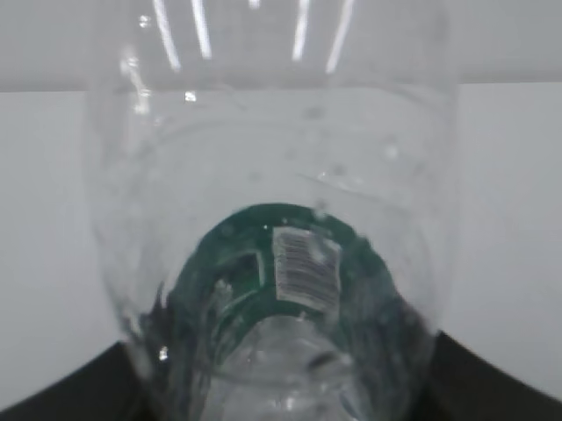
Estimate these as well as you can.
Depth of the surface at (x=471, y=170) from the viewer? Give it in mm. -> 271 millimeters
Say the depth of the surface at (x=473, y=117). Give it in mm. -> 322 millimeters
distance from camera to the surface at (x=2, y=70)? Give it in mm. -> 415 millimeters
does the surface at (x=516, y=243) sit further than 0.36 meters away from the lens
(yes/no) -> no
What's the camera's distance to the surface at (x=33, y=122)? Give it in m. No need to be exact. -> 0.36 meters
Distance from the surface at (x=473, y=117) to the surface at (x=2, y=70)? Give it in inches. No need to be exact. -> 17 inches
